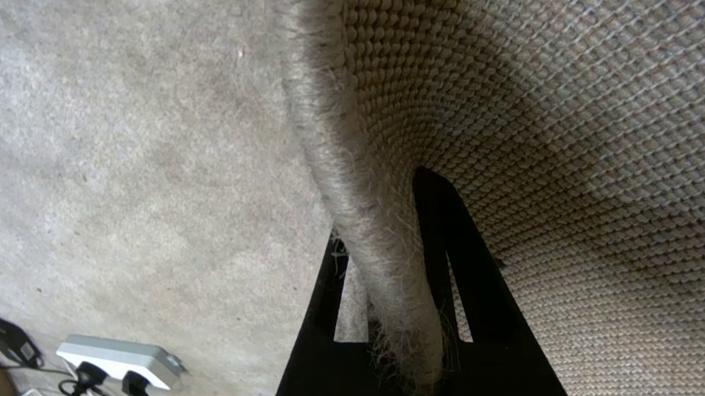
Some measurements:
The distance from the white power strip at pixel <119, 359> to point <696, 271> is 62.8 centimeters.
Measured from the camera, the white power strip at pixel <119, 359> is 61.7 centimeters away.
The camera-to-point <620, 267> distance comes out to 19.0 centimeters.
